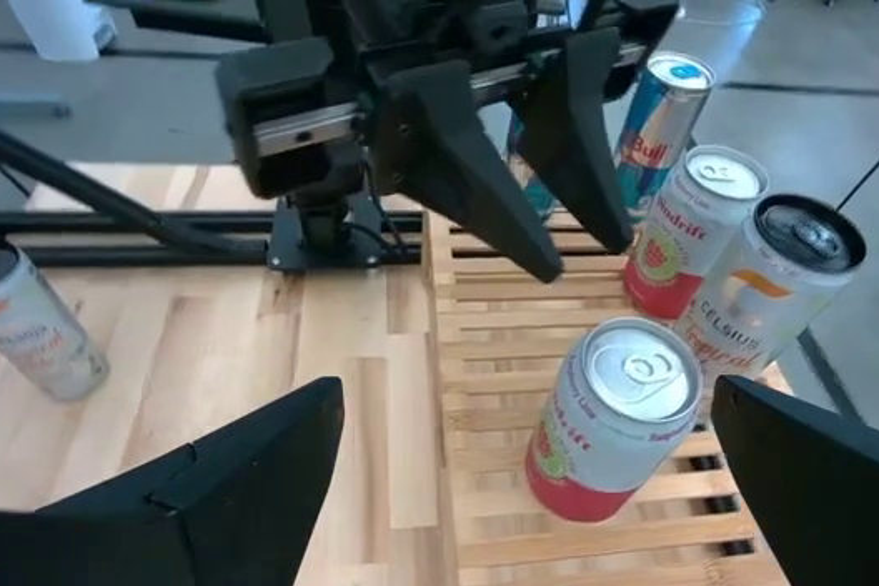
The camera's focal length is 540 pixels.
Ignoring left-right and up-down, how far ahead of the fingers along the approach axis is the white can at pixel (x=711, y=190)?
approximately 23.9 cm

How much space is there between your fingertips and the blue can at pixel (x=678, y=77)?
approximately 36.1 cm

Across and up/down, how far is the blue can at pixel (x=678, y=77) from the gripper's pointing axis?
right: 13.2 cm, then up: 7.1 cm

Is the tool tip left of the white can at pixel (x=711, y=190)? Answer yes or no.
yes

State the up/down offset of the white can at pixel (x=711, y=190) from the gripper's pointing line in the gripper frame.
up: 0.4 cm

